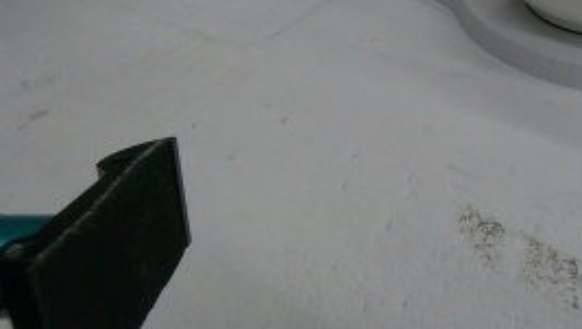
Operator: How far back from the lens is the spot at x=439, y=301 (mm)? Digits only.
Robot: 162
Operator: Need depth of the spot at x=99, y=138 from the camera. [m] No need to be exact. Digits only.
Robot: 0.24
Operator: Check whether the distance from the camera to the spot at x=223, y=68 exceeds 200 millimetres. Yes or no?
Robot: Yes
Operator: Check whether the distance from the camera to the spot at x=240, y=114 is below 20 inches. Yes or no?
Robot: Yes
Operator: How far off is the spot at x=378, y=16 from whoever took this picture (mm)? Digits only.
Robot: 302
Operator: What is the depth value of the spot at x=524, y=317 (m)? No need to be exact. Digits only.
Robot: 0.15
